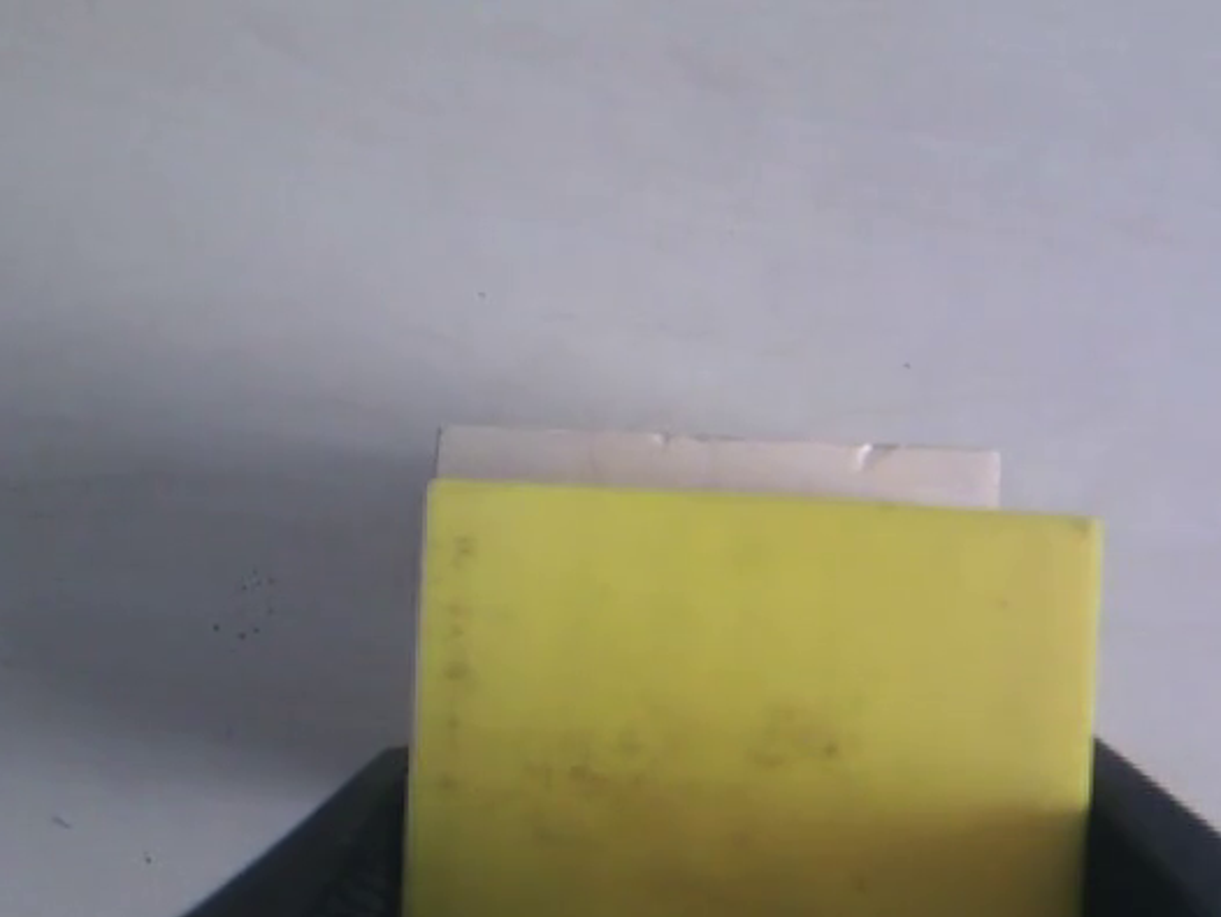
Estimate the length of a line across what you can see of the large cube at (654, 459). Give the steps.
True span ≈ 7.9 cm
Opposite edges: (440, 447), (998, 480)
Span in pixels = √((998 - 440)² + (480 - 447)²) = 559 px
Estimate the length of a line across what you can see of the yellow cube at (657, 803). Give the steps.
True span ≈ 5.9 cm
Opposite edges: (410, 791), (1083, 824)
Span in pixels = √((1083 - 410)² + (824 - 791)²) = 674 px
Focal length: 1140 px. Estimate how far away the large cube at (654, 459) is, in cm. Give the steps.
Depth = focal length × true span / span in pixels = 1140 × 7.9 / 559 = 16.1 cm
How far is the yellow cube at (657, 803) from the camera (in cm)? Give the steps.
Depth = focal length × true span / span in pixels = 1140 × 5.9 / 674 = 10.0 cm
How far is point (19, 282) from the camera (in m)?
0.244
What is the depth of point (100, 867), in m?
0.246
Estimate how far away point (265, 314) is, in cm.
24.3
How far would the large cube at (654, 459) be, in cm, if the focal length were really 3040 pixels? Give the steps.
Depth = focal length × true span / span in pixels = 3040 × 7.9 / 559 = 43.0 cm
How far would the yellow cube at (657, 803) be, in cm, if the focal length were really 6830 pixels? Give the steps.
Depth = focal length × true span / span in pixels = 6830 × 5.9 / 674 = 59.8 cm
